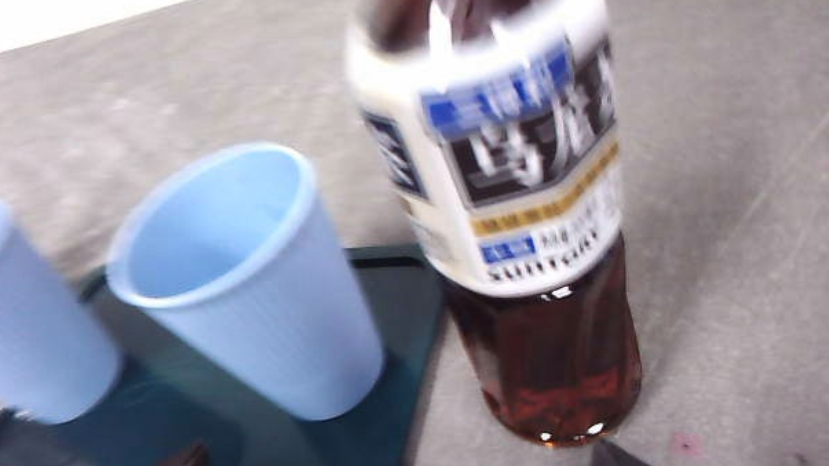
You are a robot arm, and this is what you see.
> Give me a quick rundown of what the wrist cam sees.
Two light blue cups are on a dark green tray, with the left one cut off by the frame edge. To the right of the tray, a Suntory bottle of dark brown liquid stands on a grey surface. The image is a bit blurry, especially around the bottle label.
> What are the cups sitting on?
a dark green tray
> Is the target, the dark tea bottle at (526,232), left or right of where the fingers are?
right
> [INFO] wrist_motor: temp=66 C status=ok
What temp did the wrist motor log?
The wrist motor logged 66 C.
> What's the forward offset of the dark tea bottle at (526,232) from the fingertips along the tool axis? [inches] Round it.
2
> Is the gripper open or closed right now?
looks open, but it's barely in view
